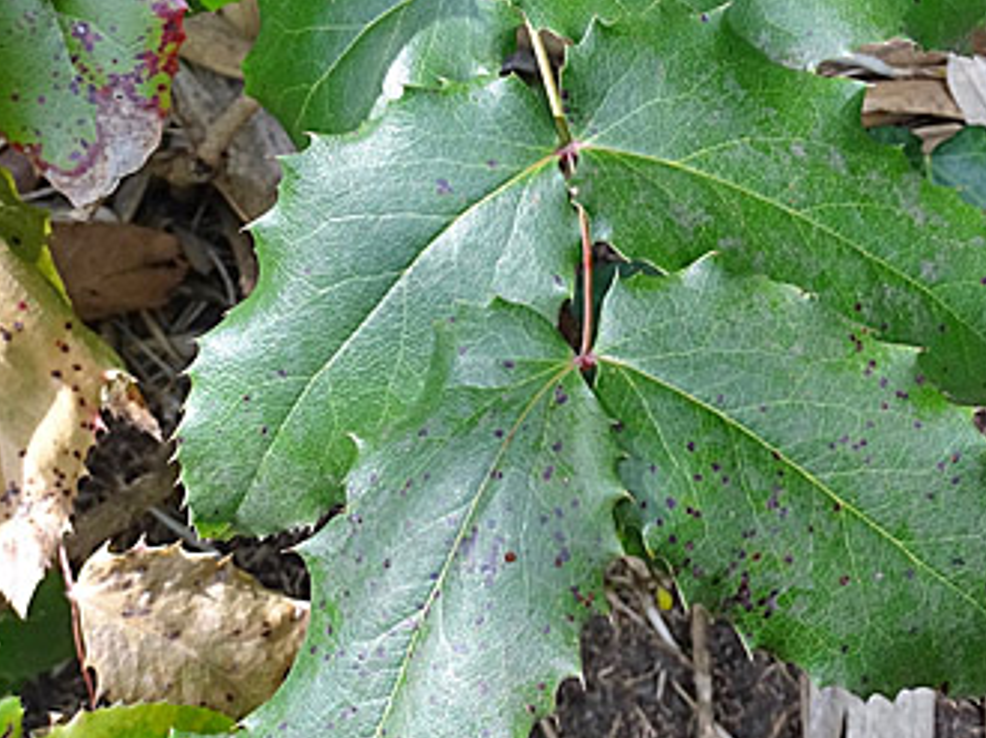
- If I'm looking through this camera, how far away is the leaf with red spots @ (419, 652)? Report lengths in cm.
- About 21.8 cm.
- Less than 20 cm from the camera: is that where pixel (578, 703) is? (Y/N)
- N
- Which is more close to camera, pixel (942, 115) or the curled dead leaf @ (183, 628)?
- The curled dead leaf @ (183, 628), it seems.
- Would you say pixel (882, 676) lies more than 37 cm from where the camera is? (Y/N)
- N
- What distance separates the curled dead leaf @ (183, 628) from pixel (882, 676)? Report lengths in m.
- approx 0.089 m
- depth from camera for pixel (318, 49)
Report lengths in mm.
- Pixel (318, 49) sits about 254 mm away.
